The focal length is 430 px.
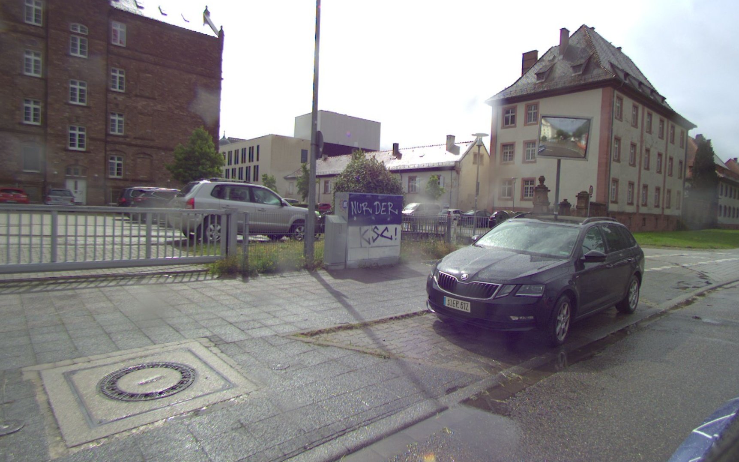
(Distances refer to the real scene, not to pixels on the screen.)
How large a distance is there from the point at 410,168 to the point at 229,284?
4399cm

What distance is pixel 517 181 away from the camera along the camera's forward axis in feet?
129

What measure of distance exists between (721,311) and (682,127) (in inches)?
1945

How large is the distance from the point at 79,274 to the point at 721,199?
76.0 metres

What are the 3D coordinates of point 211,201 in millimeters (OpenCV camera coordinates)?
(-4112, -740, 11005)

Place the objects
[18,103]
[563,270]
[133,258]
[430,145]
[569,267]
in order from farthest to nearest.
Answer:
1. [430,145]
2. [18,103]
3. [133,258]
4. [569,267]
5. [563,270]

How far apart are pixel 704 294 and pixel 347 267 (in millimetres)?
7264

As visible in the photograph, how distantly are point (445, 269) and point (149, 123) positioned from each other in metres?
41.9

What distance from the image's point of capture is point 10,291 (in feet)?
18.6

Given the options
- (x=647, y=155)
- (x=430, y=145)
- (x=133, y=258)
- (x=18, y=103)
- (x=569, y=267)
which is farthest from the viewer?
(x=430, y=145)

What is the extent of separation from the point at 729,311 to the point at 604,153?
30376mm

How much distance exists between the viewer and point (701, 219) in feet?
178

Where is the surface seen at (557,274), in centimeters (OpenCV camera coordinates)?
(220, 49, 503)

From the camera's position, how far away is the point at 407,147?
54973 mm

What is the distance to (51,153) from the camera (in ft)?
114

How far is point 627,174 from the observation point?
1425 inches

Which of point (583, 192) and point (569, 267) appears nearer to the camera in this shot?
point (569, 267)

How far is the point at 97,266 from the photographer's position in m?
7.01

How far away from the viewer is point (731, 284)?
1021cm

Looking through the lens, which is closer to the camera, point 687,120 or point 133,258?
point 133,258

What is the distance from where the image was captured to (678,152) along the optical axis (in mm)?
45630

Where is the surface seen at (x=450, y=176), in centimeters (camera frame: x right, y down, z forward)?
(860, -558, 4540)

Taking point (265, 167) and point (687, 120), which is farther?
point (265, 167)
